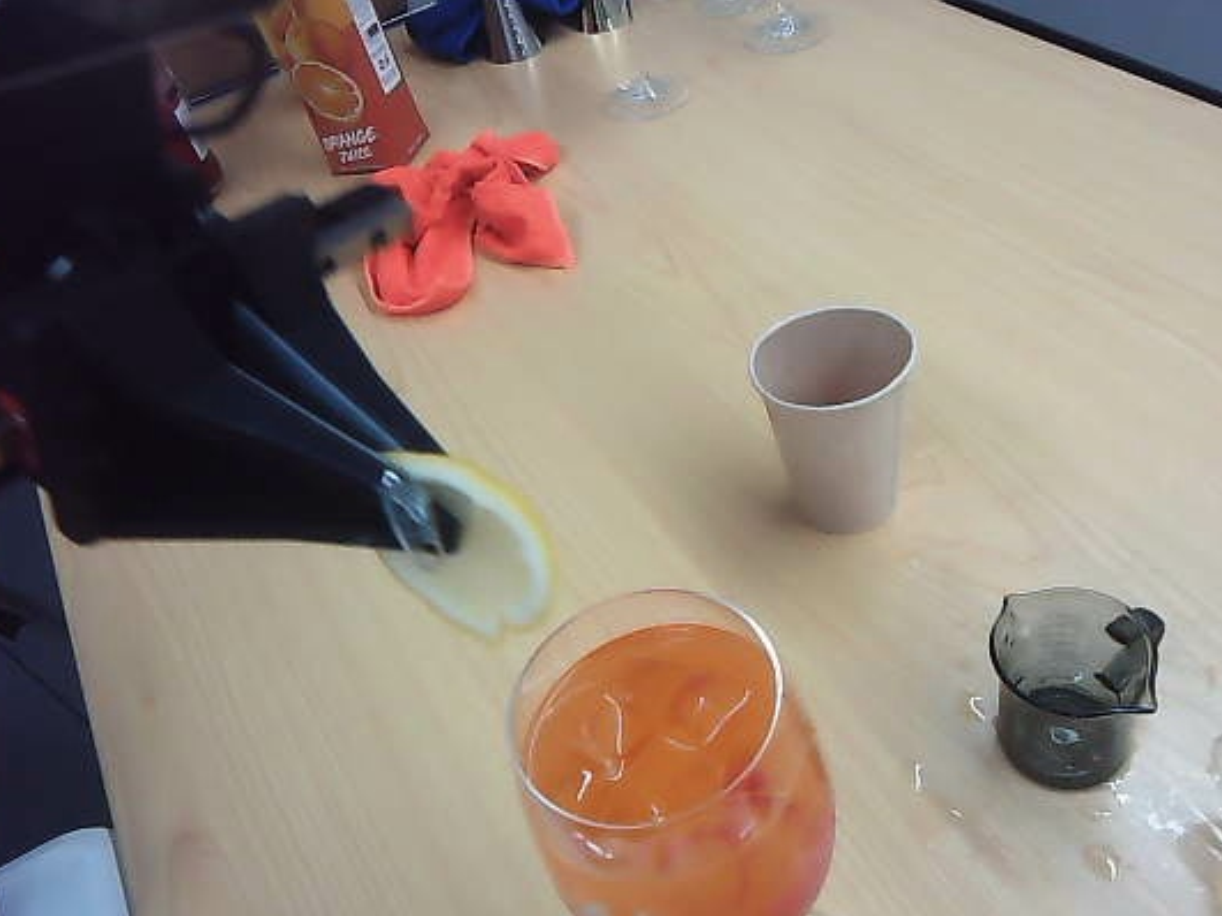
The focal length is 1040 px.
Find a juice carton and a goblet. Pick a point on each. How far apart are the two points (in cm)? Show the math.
Juice carton: pixel (341, 77), depth ≈ 78.9 cm
Goblet: pixel (663, 735), depth ≈ 25.0 cm
Difference across the image ≈ 48.1 cm
Depth difference = 78.9 - 25.0 = 53.9 cm
Straight-line distance = √(difference across the image² + depth difference²) = √(48.1² + 53.9²) = 72.2 cm
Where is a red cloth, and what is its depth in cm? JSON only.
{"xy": [466, 217], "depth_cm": 75.9}
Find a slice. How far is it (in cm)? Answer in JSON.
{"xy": [482, 553], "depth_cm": 22.0}
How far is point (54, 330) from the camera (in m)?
0.194
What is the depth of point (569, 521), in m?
0.564
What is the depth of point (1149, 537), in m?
0.493
